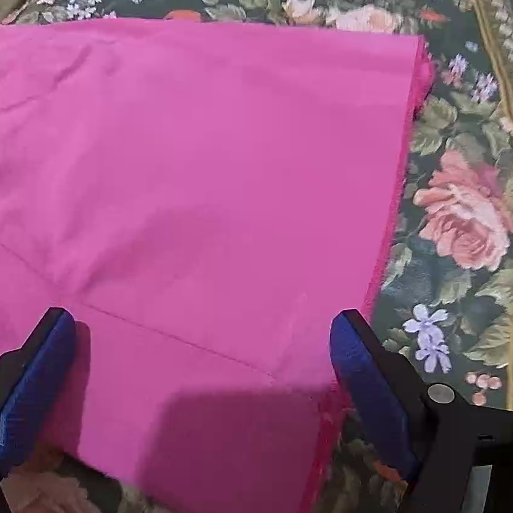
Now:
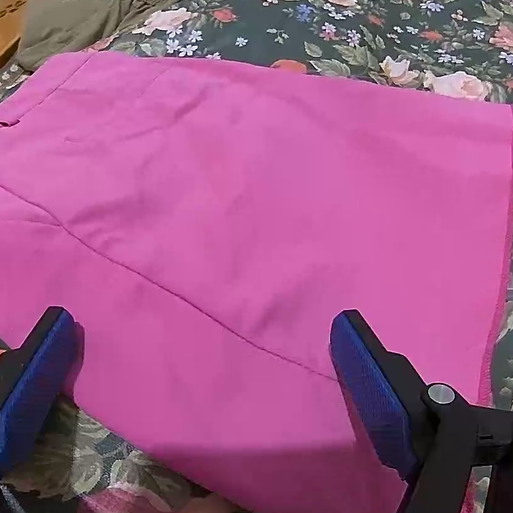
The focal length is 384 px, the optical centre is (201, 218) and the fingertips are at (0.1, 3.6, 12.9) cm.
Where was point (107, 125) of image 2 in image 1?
out of view
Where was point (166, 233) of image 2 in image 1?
[24, 192]
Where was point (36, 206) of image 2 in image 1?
out of view
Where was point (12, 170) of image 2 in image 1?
out of view
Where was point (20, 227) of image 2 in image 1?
out of view
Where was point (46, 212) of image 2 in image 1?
out of view
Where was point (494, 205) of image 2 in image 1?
[385, 141]
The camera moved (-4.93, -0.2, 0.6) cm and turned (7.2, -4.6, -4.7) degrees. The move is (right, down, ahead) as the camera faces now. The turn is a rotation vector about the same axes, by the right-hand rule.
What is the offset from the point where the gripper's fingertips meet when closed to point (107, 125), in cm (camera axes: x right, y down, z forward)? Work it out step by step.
Match in image 1: out of view, so can't triangulate
Depth ≈ 20.2 cm
Right of the camera ≈ -5.2 cm
Down from the camera ≈ -5.1 cm
Offset = (right, down, depth) - fingertips = (-5.2, -5.1, 20.2) - (0.1, 3.6, 12.9) = (-5.3, -8.7, 7.3) cm
Would the fingertips close on that exact spot? no
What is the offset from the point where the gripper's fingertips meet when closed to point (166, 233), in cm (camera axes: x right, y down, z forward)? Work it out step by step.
Match in image 1: (24, 192)
Lens distortion: too large to triangulate
Depth ≈ 14.5 cm
Right of the camera = (x - centre x) × depth / focal length = (166 - 201) × 14.5 / 384 = -1.3 cm
Down from the camera = (y - centre y) × depth / focal length = (233 - 218) × 14.5 / 384 = 0.6 cm
Offset = (right, down, depth) - fingertips = (-1.3, 0.6, 14.5) - (0.1, 3.6, 12.9) = (-1.4, -3.0, 1.6) cm
Would the fingertips close on that exact spot? no
